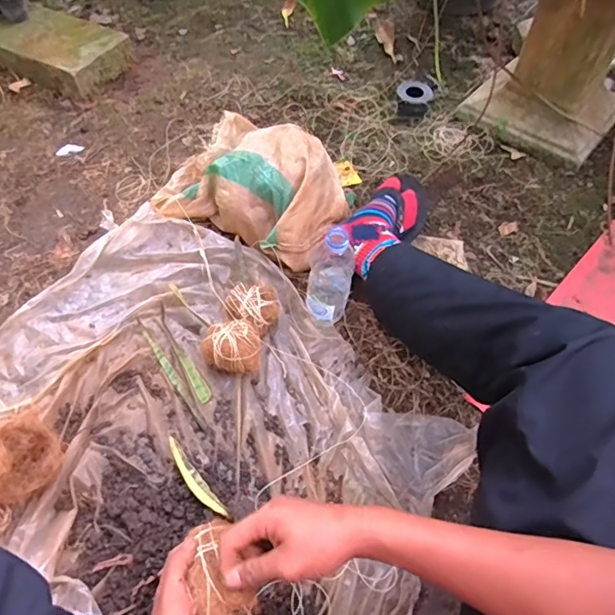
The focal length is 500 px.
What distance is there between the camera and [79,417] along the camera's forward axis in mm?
754

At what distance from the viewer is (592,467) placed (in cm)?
44.9

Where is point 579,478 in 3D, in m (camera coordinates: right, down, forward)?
(0.246, 0.155, 0.452)

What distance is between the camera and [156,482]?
713 mm

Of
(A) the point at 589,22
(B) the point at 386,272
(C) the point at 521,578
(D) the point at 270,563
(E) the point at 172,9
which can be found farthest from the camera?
(E) the point at 172,9

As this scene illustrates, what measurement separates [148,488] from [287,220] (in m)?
0.473

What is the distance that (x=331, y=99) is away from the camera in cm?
126.9

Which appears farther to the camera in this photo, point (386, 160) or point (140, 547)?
point (386, 160)

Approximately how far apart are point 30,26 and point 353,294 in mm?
1124

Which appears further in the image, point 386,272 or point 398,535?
point 386,272

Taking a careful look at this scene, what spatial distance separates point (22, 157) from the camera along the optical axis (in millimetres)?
1120

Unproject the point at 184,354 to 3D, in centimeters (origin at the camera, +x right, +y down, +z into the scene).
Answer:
(-20.4, 7.8, 82.9)

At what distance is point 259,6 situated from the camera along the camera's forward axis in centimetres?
157.4

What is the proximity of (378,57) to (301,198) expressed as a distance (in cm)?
80.3

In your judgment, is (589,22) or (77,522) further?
(589,22)

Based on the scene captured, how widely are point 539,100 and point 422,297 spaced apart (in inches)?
29.33

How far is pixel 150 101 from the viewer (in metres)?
1.243

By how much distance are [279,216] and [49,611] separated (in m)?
0.647

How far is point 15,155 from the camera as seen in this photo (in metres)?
1.120

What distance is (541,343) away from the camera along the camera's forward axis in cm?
52.8

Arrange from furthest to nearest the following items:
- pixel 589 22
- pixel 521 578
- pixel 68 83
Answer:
1. pixel 68 83
2. pixel 589 22
3. pixel 521 578

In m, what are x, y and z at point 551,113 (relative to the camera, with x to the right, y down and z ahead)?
(0.559, -0.445, 1.142)

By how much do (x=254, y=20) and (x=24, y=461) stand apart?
1.419 meters
